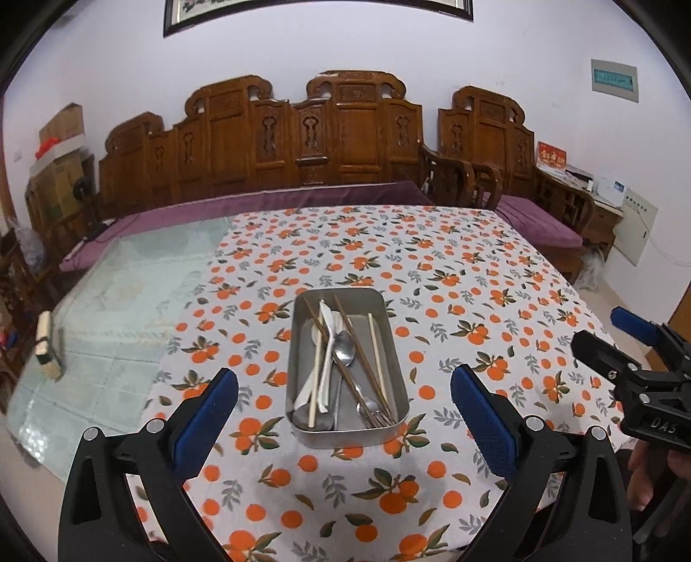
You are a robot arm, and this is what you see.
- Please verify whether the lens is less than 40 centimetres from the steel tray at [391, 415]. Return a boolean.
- true
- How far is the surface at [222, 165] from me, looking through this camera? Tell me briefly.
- 121.3 centimetres from the camera.
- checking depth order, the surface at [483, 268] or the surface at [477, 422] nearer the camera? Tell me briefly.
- The surface at [477, 422] is closer to the camera.
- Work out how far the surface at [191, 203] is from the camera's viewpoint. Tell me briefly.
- About 121.4 centimetres.
